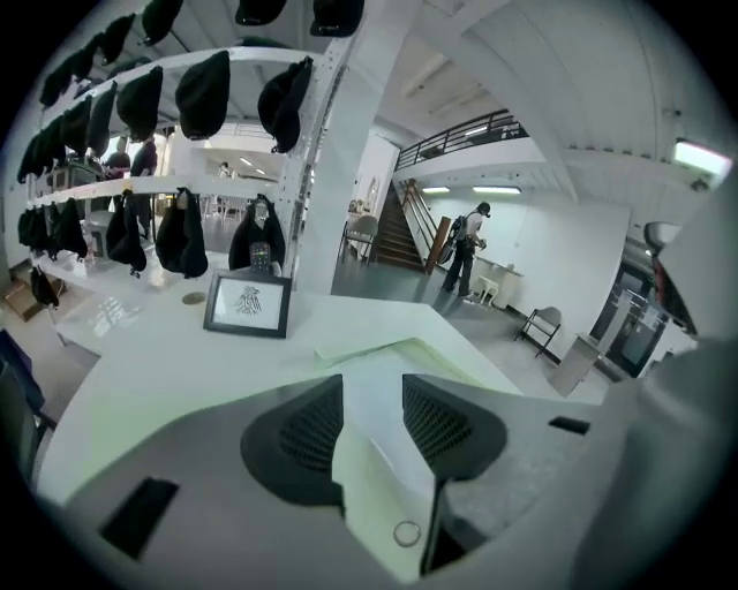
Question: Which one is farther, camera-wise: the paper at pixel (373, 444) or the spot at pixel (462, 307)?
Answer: The spot at pixel (462, 307) is more distant.

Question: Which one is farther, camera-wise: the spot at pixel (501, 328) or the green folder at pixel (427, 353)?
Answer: The spot at pixel (501, 328) is more distant.

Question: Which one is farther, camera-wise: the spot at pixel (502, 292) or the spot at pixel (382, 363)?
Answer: The spot at pixel (502, 292) is more distant.

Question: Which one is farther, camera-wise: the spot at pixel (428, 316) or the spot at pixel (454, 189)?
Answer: The spot at pixel (454, 189) is more distant.

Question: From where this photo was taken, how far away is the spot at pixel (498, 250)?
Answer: 3.10 m, roughly.

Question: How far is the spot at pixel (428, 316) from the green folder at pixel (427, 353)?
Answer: ~0.25 m

